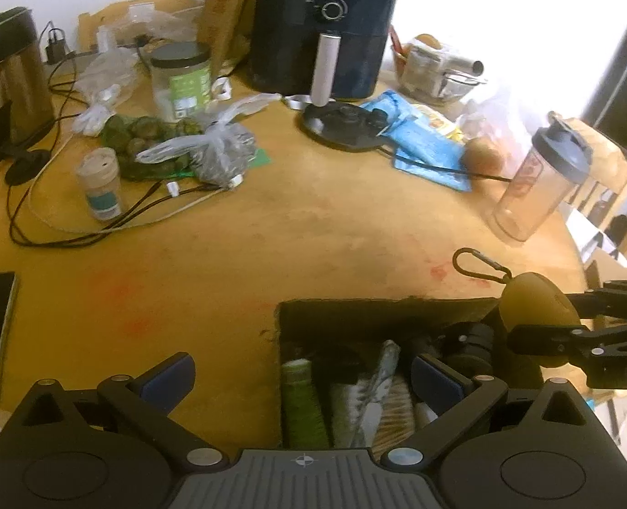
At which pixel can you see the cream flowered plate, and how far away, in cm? I can't see the cream flowered plate here.
Find a dark open box. Give the pixel, then the depth in cm. column 389, row 310, 25.1 cm
